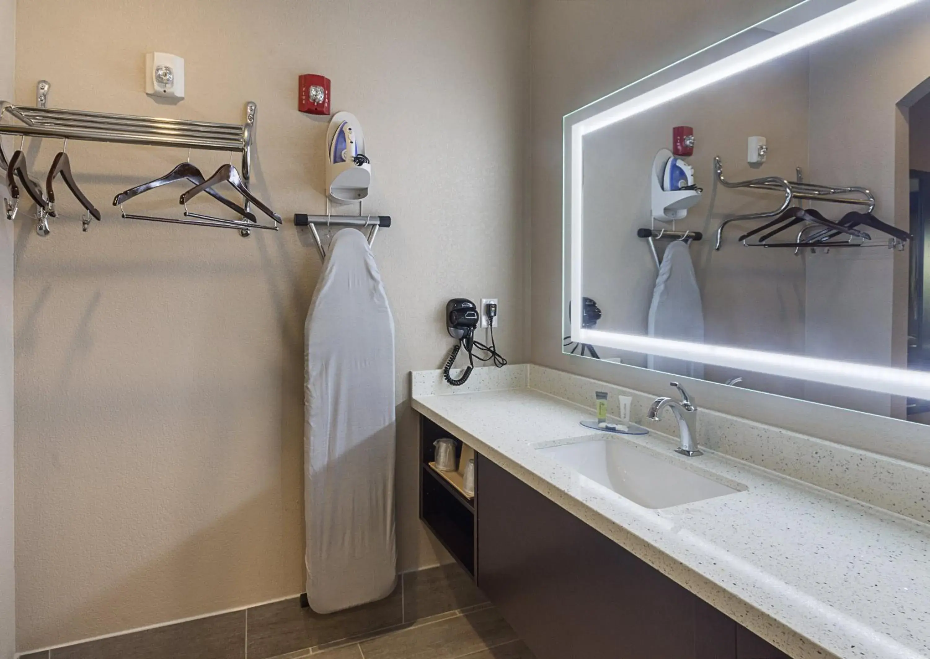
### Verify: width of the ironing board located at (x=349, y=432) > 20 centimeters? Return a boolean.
True

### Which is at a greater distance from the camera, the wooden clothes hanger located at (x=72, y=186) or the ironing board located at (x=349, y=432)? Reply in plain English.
The ironing board is farther.

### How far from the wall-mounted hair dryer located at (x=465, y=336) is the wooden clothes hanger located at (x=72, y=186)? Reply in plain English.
About 123 centimeters apart.

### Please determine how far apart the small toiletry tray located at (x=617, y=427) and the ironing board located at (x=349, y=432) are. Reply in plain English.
82 centimeters

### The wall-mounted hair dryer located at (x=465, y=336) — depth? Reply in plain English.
Estimated at 221 centimeters.

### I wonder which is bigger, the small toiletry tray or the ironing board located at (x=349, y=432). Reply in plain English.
Larger one: the ironing board.

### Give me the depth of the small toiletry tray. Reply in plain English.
Roughly 177 centimeters.

